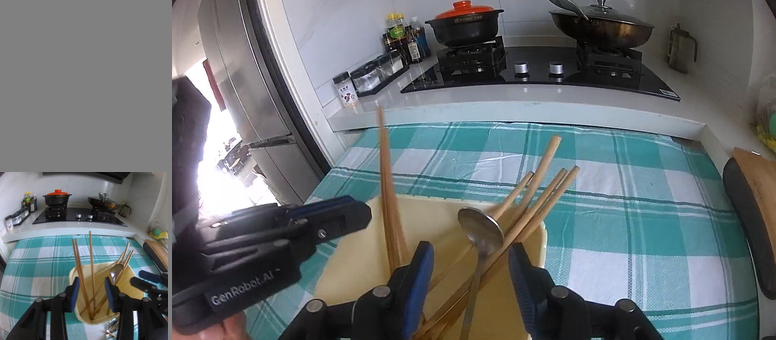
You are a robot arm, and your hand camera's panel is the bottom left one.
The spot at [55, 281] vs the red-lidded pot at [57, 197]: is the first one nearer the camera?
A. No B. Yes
B. Yes
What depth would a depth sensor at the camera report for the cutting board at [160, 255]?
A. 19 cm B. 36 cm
B. 36 cm
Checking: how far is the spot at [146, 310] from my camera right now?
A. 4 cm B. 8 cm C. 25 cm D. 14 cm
A. 4 cm
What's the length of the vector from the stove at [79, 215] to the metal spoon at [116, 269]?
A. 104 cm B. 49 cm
B. 49 cm
